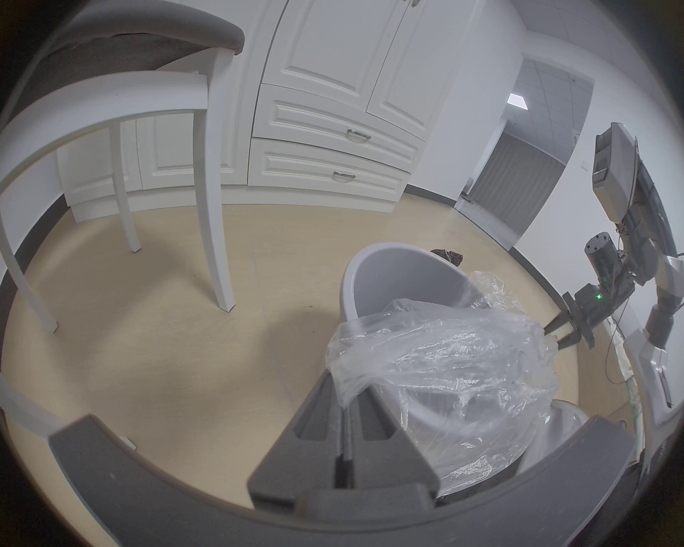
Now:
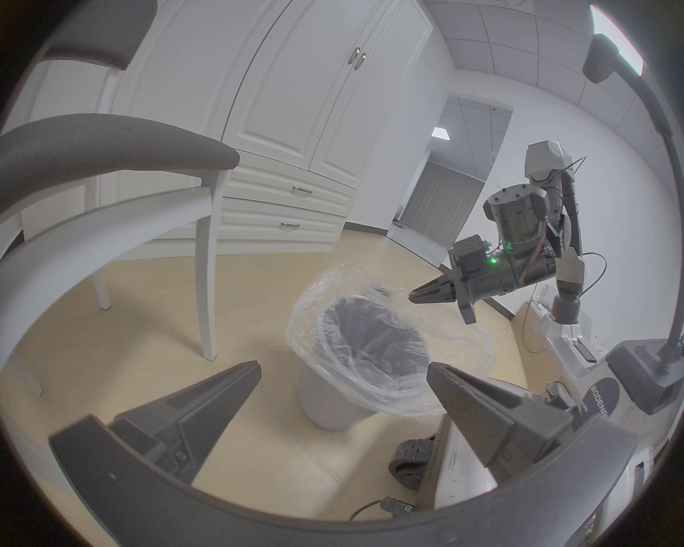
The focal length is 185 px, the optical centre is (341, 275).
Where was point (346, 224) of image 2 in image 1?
[410, 186]
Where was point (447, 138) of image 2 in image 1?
[524, 107]
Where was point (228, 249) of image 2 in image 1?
[274, 199]
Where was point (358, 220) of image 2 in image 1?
[423, 185]
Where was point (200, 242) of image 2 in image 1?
[196, 148]
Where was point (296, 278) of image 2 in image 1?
[346, 234]
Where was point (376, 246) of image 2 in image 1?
[442, 215]
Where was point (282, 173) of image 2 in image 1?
[335, 113]
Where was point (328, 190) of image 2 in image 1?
[391, 138]
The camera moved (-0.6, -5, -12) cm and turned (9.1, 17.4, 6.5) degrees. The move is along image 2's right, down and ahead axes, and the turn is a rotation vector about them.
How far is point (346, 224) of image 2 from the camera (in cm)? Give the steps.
Same point in image 1: (410, 186)
Lens distortion: too large to triangulate
Estimated depth ≈ 203.0 cm
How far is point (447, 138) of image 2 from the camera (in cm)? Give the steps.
Same point in image 1: (524, 107)
Lens distortion: too large to triangulate
Estimated depth ≈ 361.4 cm
